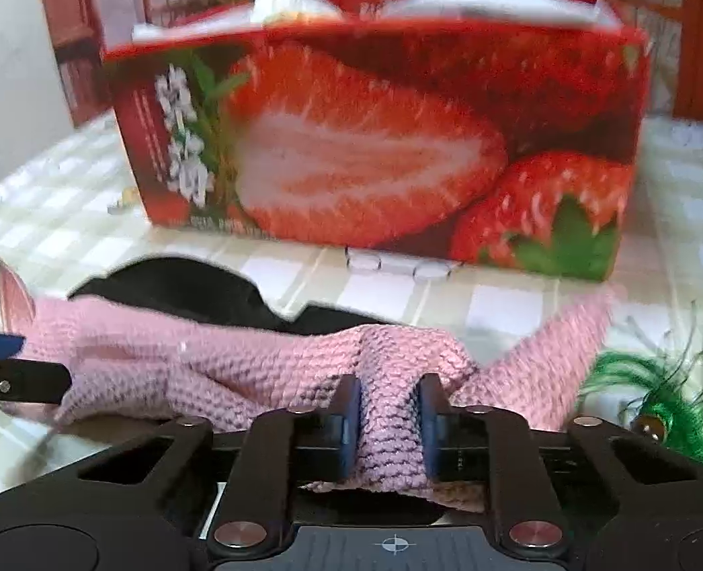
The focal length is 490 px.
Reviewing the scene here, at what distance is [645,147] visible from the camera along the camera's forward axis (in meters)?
0.36

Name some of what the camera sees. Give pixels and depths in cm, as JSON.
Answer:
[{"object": "box", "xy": [380, 150], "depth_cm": 23.7}, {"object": "pink knit", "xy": [225, 358], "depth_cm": 16.8}]

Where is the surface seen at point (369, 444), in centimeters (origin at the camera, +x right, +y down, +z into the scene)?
(0.4, 4.4, 13.4)

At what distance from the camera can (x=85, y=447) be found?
19.4 centimetres

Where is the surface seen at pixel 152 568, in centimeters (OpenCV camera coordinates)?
(-2.4, 3.3, 4.9)

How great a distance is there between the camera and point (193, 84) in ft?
0.83

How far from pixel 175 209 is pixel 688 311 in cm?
31.3

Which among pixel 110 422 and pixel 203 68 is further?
pixel 203 68

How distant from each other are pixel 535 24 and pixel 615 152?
0.07m

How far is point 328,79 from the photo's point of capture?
223 millimetres

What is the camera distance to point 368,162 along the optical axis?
0.24m

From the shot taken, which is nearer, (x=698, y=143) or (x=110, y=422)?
(x=110, y=422)

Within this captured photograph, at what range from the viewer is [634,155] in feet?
0.63

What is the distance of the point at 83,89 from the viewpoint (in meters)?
0.88

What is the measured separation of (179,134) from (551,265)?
0.728 feet

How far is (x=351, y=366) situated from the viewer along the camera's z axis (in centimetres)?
15.9

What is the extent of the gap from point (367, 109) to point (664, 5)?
1.435 ft

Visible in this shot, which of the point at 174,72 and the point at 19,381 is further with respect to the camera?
the point at 174,72
